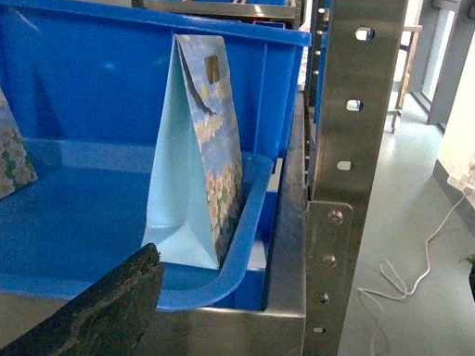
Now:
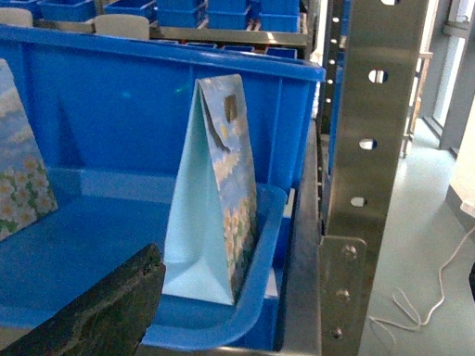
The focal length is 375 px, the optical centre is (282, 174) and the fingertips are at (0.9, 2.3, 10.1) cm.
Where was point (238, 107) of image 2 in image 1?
[220, 70]
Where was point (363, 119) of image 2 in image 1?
[349, 79]
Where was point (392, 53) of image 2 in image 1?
[379, 9]
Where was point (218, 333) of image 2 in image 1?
[202, 293]
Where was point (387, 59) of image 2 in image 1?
[374, 16]
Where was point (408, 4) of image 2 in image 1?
out of view
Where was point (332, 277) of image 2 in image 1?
[318, 243]
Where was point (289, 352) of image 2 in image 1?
[274, 312]
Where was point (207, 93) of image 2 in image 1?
[186, 49]
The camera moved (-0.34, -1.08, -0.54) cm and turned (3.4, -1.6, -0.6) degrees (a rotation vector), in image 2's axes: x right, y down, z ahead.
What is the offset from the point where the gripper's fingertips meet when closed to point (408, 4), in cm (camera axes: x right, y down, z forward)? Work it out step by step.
In image 1: out of view, so can't triangulate
Estimated depth ~ 23.1 cm
Right of the camera = (x - centre x) * depth / focal length = (408 - 282) * 23.1 / 375 = 7.8 cm
Down from the camera = (y - centre y) * depth / focal length = (4 - 174) * 23.1 / 375 = -10.5 cm
From the fingertips = (right, down, depth) - fingertips = (7.8, -10.5, 23.1) - (0.9, 2.3, 10.1) = (6.9, -12.8, 13.0) cm
Between the fingers? no
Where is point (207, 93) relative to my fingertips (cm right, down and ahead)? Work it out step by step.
In image 1: (186, 49)
Lens distortion: small
Corrected for the turn = (186, 49) rotated by (-3.4, 1.6, 0.6) degrees = (200, 73)
Disparity in y = 73 - 93 = -20 px
Pixels from centre = 73 - 174 = -101 px
Depth = (focal length * move down - pixels from centre * move ahead) / disparity = (375 * (-1.08) - (-101) * (-0.54)) / (-20) = (-405 - 54.54) / (-20) = -459.54 / (-20) = 23.0 cm
Right of the camera = (x - centre x) * depth / focal length = (207 - 282) * 23.0 / 375 = -4.6 cm
Down from the camera = (y - centre y) * depth / focal length = (93 - 174) * 23.0 / 375 = -5.0 cm
From the fingertips = (right, down, depth) - fingertips = (-4.6, -5.0, 23.0) - (0.9, 2.3, 10.1) = (-5.5, -7.3, 12.9) cm
Between the fingers? no
